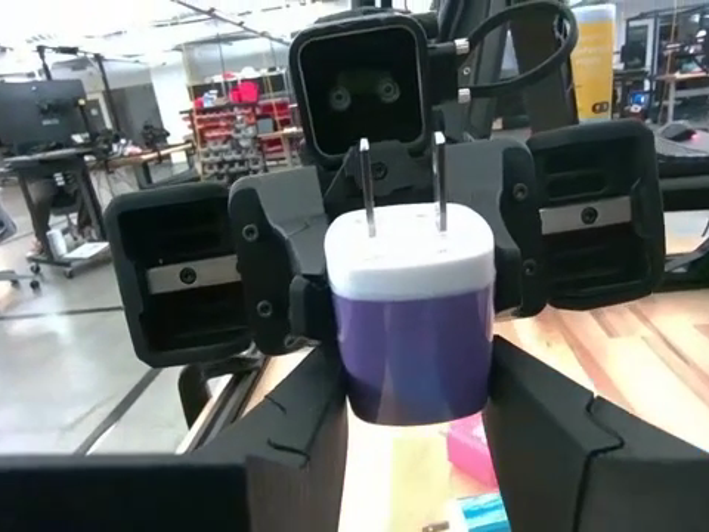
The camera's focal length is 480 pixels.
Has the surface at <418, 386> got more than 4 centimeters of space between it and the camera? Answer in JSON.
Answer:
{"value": true}
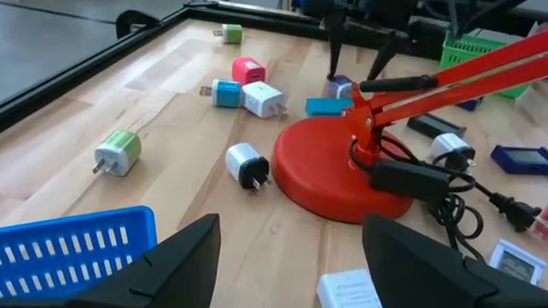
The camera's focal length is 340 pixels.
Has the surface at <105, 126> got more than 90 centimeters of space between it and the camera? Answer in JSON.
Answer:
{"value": false}
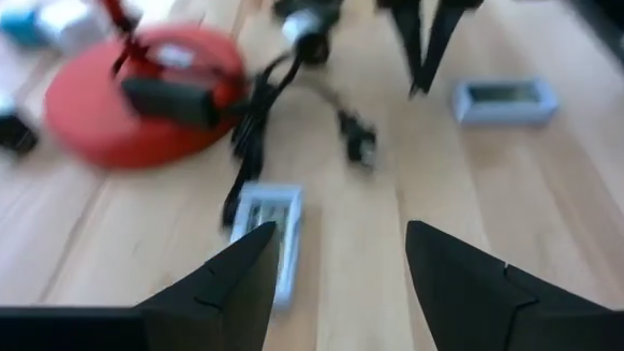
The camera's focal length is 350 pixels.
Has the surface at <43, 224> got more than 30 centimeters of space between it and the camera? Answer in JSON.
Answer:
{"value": false}
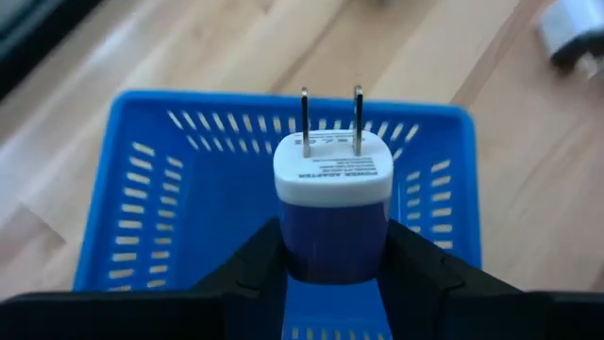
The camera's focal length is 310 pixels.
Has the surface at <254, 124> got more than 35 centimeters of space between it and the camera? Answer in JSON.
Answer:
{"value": false}
